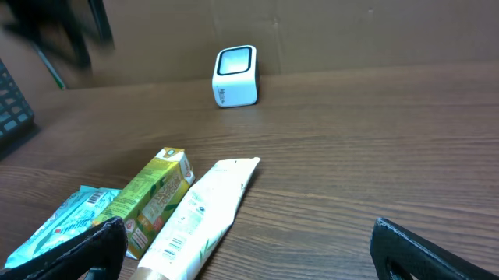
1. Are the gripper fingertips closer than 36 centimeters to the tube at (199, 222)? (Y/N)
Y
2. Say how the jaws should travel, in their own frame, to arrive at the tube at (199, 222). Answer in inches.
left: 2 inches / down: 5 inches / forward: 5 inches
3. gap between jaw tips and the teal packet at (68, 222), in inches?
~13 inches
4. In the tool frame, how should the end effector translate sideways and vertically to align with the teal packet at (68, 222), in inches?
left: 9 inches / down: 6 inches
